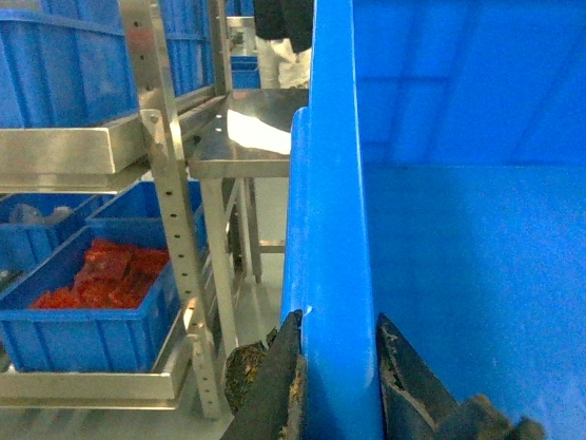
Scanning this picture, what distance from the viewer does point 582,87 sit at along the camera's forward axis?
24.8 cm

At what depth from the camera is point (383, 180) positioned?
0.30 m

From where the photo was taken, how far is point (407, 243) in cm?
27.6

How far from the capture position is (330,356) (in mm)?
82

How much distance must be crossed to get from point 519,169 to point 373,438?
0.936 ft

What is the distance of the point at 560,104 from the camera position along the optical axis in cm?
26.2

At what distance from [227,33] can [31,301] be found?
87.9 centimetres

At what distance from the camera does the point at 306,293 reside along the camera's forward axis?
0.09 metres

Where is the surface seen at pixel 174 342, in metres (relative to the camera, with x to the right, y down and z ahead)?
(-0.289, 0.299, 1.033)

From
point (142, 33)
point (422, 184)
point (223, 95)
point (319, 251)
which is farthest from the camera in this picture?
point (223, 95)

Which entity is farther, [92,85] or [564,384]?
[92,85]

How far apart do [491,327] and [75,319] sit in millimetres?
860

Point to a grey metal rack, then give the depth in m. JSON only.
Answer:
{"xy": [169, 182], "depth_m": 0.811}

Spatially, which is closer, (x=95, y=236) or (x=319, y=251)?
(x=319, y=251)

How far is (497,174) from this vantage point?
0.30m

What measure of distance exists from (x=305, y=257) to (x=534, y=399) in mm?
194

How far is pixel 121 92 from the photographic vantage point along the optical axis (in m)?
0.89

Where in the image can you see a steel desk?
(249,140)

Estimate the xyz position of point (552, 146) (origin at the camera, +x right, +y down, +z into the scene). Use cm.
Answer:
(18.0, -5.1, 29.2)
